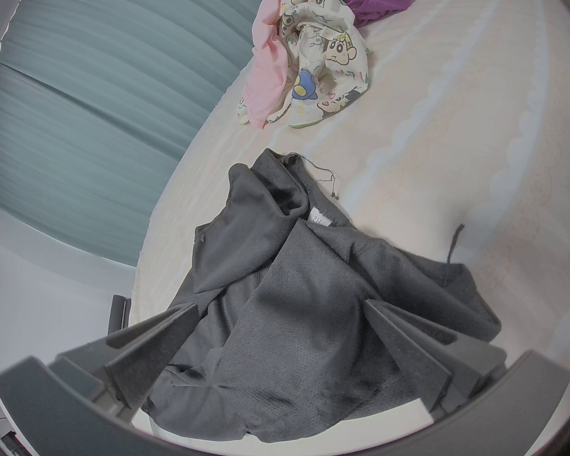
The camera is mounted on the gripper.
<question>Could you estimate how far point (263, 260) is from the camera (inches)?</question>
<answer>5.7in</answer>
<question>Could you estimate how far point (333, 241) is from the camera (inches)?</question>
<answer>4.5in</answer>
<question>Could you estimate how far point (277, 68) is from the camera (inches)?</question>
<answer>7.4in</answer>
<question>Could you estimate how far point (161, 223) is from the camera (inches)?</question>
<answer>26.7in</answer>
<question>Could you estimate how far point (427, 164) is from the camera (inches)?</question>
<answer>3.7in</answer>
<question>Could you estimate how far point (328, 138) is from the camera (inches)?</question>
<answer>6.3in</answer>
